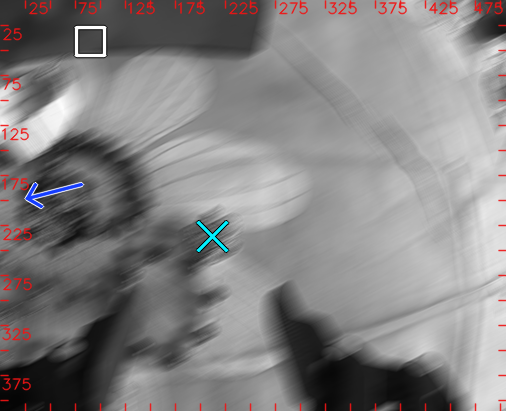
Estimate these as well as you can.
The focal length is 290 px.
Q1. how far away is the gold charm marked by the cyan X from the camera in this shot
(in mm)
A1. 136 millimeters

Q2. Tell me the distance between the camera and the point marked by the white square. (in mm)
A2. 151 millimeters

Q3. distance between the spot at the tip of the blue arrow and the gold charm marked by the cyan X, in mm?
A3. 113 millimeters

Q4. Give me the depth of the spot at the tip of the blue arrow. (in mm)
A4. 134 millimeters

